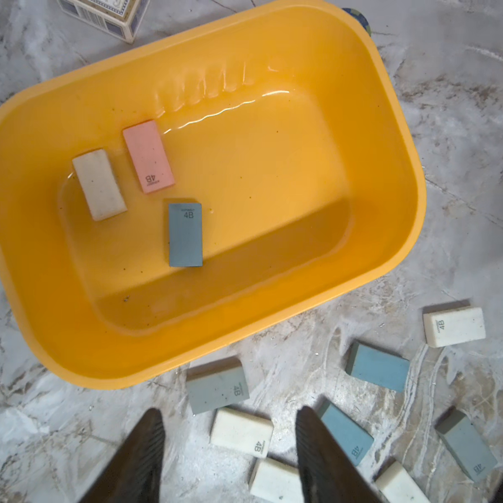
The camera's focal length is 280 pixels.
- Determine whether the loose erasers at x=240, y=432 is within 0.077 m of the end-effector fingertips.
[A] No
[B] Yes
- [A] No
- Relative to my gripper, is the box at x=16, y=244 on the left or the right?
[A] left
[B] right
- [A] left
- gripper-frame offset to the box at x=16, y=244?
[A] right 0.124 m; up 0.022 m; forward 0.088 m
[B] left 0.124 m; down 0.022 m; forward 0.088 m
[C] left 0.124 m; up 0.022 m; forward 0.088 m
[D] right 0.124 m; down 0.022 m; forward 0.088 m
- [C] left 0.124 m; up 0.022 m; forward 0.088 m
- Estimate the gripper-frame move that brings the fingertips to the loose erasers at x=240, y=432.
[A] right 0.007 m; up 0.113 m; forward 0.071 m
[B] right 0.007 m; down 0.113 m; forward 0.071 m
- [B] right 0.007 m; down 0.113 m; forward 0.071 m
